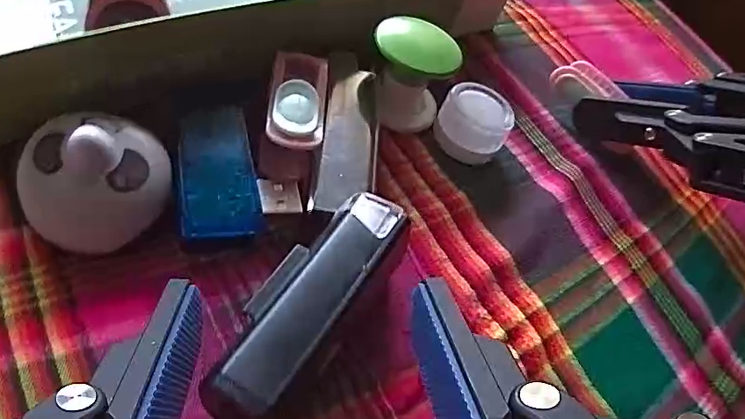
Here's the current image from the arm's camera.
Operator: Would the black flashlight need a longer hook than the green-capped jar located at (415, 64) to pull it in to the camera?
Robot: no
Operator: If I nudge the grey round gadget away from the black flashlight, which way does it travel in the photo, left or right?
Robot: left
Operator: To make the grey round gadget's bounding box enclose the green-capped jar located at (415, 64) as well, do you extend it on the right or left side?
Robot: right
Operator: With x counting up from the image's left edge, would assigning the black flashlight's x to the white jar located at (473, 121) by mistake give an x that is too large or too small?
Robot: too small
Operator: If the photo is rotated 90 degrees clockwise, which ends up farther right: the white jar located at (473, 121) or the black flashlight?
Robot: the white jar
